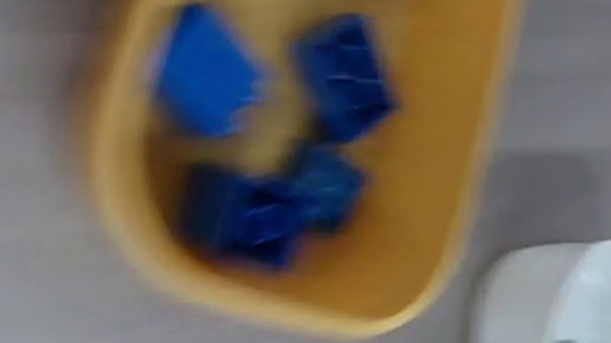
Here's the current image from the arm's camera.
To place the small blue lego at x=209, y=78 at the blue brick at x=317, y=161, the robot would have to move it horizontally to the right in the image.
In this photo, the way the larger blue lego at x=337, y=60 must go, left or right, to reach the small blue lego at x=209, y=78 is left.
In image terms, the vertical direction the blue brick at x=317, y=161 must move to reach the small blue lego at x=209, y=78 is up.
